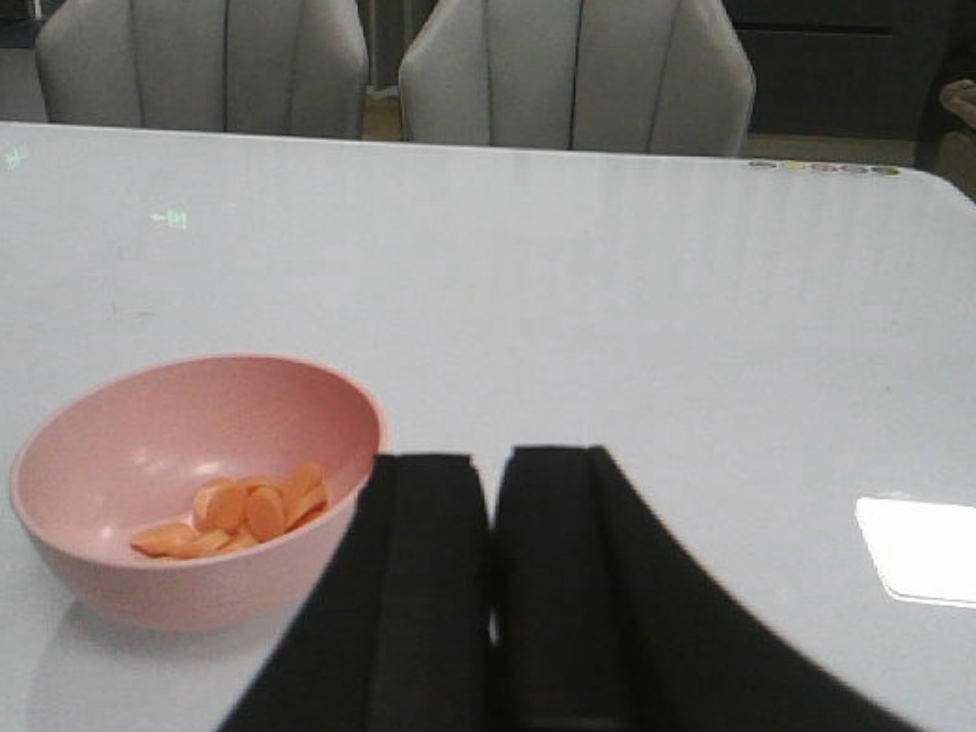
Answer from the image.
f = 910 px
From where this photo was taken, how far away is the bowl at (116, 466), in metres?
0.386
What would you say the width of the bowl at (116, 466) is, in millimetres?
131
